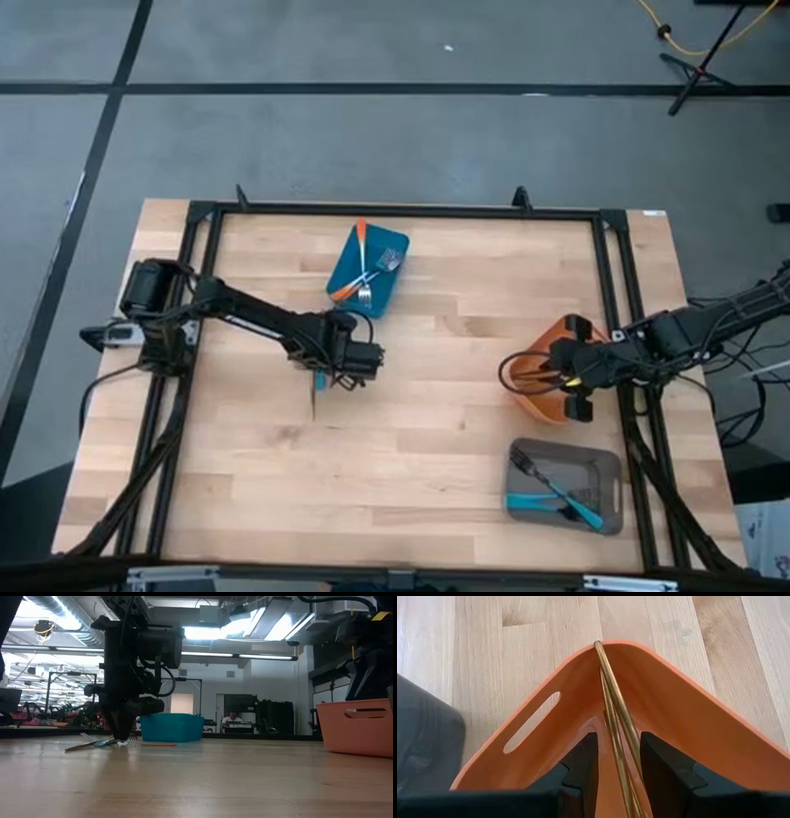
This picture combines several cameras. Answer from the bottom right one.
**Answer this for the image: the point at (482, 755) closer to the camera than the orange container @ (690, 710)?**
yes

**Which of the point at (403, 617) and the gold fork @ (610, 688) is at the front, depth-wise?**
the gold fork @ (610, 688)

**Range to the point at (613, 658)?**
around 144 millimeters

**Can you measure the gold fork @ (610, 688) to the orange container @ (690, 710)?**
around 55 millimeters

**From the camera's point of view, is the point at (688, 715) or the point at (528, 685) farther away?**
the point at (528, 685)

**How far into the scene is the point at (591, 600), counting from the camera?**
around 236 millimeters

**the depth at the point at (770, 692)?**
around 207 millimeters

